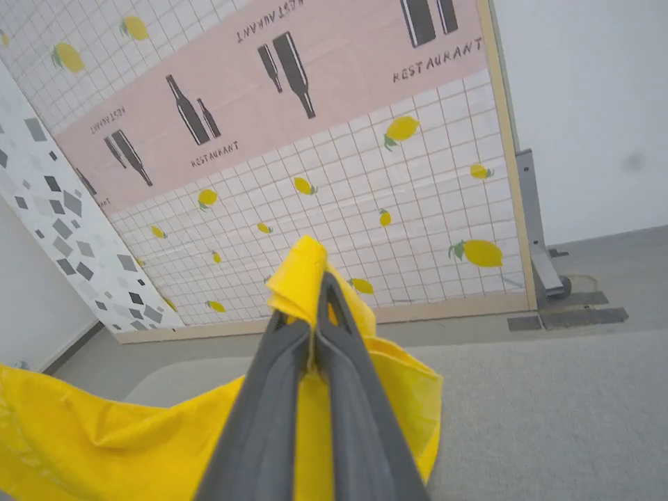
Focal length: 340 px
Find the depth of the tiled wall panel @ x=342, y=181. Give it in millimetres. 860
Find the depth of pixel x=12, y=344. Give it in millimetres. 1470
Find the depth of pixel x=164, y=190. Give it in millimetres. 1009
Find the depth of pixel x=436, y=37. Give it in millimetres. 660
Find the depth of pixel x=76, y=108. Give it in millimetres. 922
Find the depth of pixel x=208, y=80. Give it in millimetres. 799
